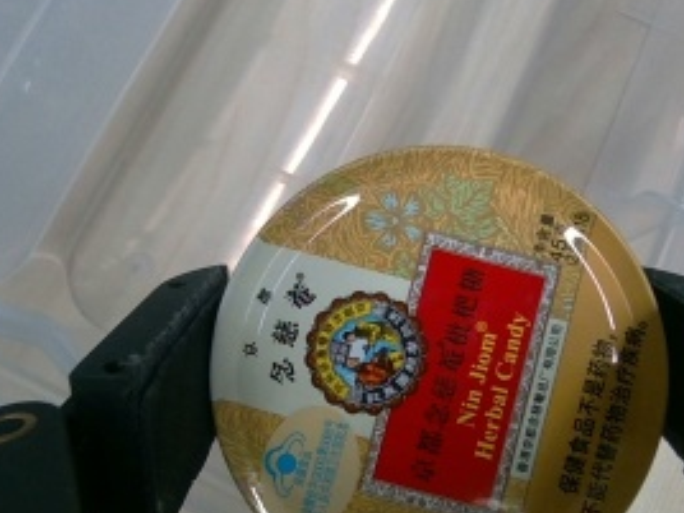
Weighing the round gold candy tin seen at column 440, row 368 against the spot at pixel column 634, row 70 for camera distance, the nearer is the round gold candy tin seen at column 440, row 368.
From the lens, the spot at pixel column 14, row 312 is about 226 mm away.
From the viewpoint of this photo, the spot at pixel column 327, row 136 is 231 mm away.
